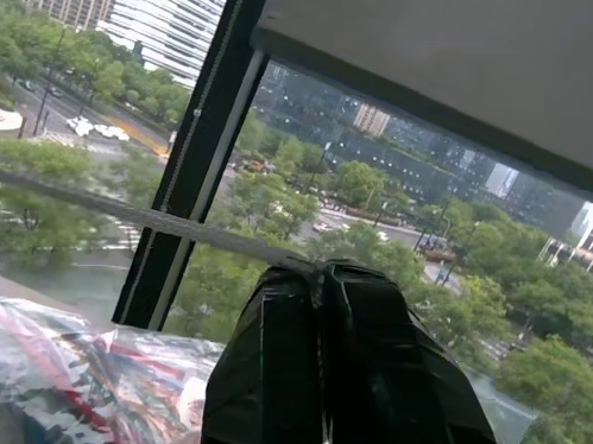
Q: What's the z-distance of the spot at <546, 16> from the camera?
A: 0.473 meters.
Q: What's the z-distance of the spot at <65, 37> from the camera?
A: 0.778 meters.
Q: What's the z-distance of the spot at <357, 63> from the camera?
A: 0.492 meters.
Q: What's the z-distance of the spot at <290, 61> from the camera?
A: 0.508 meters.
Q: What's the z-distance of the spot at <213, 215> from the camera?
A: 0.770 meters.
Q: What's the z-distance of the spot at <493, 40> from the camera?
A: 0.479 meters.
